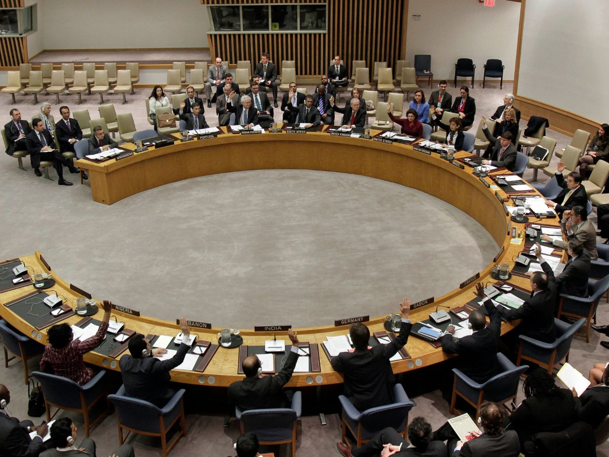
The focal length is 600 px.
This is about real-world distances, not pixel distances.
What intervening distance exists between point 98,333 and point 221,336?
1.14 m

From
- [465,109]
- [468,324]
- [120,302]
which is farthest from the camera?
[465,109]

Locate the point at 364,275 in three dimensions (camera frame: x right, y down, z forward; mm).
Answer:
(810, 630, 8107)

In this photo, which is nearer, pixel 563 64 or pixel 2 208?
pixel 2 208

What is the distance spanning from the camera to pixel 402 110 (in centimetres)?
1465

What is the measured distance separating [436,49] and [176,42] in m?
8.12

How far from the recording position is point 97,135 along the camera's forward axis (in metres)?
10.8

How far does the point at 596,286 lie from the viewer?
22.2ft

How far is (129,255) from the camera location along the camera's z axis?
8.59m

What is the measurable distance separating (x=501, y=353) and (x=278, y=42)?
1355 centimetres

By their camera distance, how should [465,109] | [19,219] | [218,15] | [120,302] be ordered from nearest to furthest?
[120,302], [19,219], [465,109], [218,15]

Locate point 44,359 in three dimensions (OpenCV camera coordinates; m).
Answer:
(-2.32, 1.17, 5.30)

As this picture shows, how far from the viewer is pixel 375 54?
17.7 meters

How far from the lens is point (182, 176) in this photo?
11.3 meters

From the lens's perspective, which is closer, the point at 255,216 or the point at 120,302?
the point at 120,302

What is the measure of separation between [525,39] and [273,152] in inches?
287

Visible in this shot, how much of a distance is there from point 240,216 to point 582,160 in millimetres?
5682

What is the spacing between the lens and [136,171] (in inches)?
416

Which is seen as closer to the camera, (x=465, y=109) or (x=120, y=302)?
(x=120, y=302)

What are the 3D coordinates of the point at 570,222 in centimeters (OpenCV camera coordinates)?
(328, -8, 749)

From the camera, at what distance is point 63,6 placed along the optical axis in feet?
61.4

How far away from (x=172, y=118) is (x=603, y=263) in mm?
8190

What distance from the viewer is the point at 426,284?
789 cm
